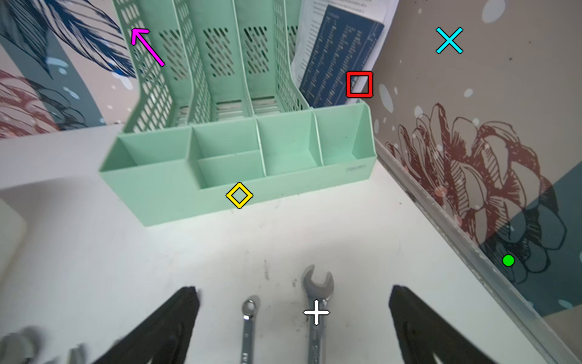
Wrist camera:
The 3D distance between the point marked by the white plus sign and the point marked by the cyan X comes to 14 inches.
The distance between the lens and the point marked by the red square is 11 inches.
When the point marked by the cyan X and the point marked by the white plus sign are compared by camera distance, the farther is the point marked by the cyan X.
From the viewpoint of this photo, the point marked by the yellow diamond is 11 inches away.
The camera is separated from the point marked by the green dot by 9 inches.
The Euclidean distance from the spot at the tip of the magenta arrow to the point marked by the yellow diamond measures 11 inches.
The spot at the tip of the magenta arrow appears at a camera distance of 12 inches.
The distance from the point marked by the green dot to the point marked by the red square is 11 inches.
